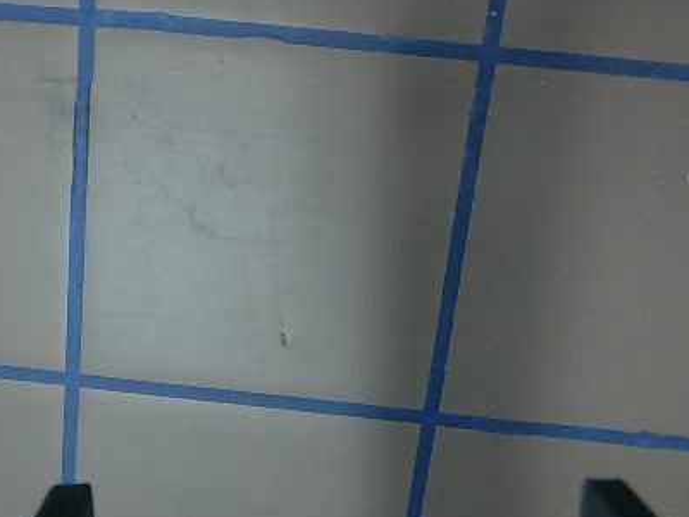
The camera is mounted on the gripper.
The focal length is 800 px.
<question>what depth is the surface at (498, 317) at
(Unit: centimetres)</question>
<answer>52.4cm</answer>
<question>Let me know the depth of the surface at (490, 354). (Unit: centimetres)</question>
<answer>53.1cm</answer>
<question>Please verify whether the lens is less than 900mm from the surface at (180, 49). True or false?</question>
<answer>true</answer>
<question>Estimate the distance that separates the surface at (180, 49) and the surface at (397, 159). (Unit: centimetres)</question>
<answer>14.8cm</answer>
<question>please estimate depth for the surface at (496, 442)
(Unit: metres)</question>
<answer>0.550m</answer>
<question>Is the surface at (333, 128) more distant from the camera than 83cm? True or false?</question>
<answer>false</answer>
